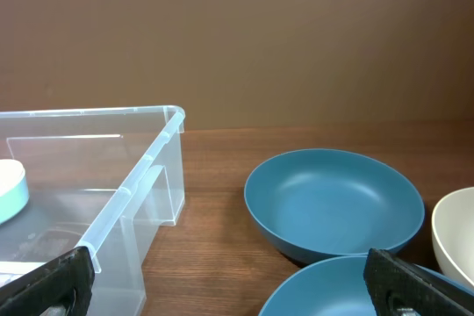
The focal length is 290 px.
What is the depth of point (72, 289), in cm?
8.2
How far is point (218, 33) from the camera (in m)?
0.531
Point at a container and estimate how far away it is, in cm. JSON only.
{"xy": [99, 154], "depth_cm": 41.5}
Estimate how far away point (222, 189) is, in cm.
43.6
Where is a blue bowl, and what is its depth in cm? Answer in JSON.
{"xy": [335, 205], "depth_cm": 38.1}
